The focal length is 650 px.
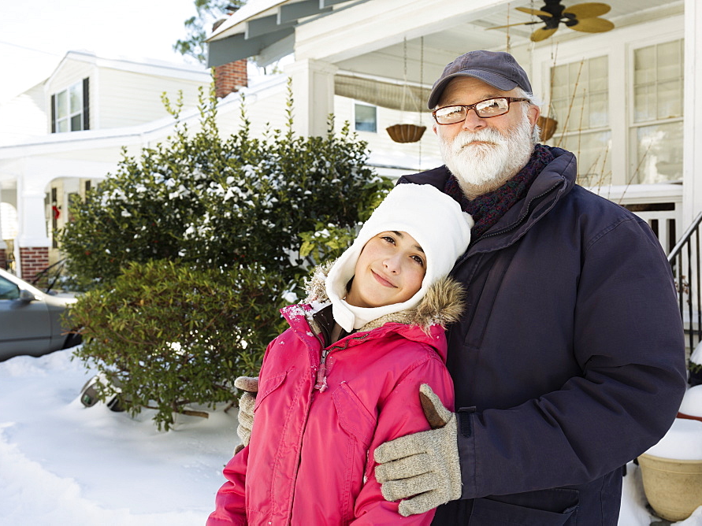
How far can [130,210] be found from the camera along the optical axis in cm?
629

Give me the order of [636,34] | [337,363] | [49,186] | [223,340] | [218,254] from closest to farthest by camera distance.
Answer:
[337,363], [223,340], [218,254], [636,34], [49,186]

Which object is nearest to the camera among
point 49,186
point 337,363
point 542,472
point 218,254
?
point 542,472

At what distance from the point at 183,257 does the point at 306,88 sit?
9.97 feet

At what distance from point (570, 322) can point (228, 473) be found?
42.4 inches

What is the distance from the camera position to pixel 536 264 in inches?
64.3

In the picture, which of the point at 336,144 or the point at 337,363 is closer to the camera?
the point at 337,363

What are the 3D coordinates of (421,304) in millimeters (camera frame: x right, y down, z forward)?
(181, 107, 1688)

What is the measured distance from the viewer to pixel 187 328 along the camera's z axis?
4.88m

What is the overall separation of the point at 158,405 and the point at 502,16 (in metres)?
6.44

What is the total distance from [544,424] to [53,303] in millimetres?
8215

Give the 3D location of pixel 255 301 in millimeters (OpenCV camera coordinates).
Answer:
(-743, 304, 5081)

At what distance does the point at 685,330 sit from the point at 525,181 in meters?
4.79

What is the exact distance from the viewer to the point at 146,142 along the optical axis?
15632 mm

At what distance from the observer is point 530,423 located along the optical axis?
1490 mm

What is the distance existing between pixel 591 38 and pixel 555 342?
27.2ft

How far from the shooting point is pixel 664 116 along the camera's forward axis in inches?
327

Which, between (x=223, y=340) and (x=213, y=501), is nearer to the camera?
(x=213, y=501)

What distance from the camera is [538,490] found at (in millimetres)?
1561

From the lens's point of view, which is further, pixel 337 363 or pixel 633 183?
pixel 633 183

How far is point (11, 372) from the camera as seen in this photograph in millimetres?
7634

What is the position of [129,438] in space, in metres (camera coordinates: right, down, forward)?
(-1.73, 1.38, 5.10)

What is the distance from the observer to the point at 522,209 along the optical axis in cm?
167
